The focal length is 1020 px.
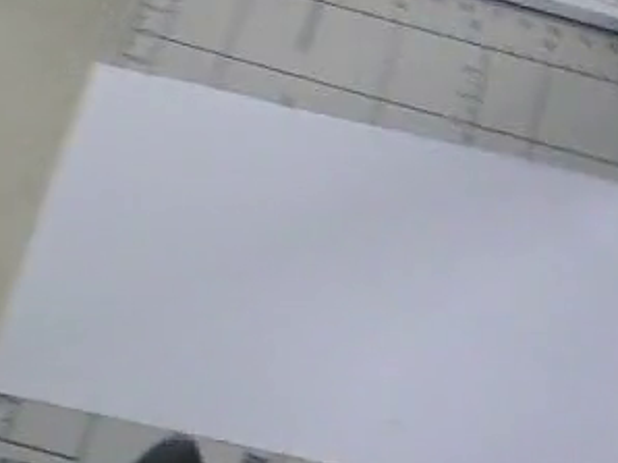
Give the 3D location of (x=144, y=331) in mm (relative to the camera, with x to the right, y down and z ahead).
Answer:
(-45, 28, 293)

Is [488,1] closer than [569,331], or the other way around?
[569,331]

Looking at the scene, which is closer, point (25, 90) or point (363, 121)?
point (363, 121)

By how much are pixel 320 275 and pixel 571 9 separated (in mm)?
128

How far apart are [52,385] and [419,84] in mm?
143

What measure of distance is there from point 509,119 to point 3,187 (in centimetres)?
16.8

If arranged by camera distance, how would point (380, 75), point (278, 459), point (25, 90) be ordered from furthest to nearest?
point (25, 90), point (380, 75), point (278, 459)

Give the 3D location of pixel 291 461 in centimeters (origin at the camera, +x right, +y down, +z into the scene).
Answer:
(-0.5, 6.2, 27.8)

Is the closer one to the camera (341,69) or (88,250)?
(88,250)

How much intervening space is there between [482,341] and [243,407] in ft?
0.229

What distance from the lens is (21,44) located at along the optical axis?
37.9cm

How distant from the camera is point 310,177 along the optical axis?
314mm

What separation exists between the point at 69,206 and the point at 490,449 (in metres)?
0.139

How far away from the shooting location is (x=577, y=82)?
13.02 inches

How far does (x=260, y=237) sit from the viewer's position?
1.000ft

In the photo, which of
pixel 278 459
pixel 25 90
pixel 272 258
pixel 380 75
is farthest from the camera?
pixel 25 90

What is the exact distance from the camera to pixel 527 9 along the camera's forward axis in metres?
0.343

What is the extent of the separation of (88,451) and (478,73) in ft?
0.543

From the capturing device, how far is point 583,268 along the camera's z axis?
302 millimetres

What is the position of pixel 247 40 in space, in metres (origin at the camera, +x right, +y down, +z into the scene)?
(-0.019, -0.061, 0.335)

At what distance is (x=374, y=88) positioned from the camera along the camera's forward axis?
328 millimetres

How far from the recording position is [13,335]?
0.960ft

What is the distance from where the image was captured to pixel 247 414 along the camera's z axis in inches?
11.13
